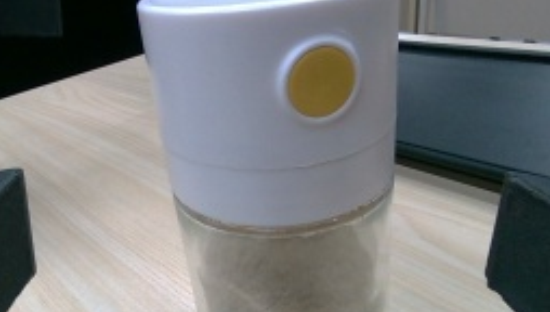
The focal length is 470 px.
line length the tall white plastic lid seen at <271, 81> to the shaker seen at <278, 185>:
0.9 inches
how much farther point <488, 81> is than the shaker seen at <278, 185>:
11.3 inches
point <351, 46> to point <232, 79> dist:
0.9 inches
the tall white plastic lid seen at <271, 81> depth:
3.4 inches
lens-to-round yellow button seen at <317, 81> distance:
3.4 inches
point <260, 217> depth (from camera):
3.9 inches
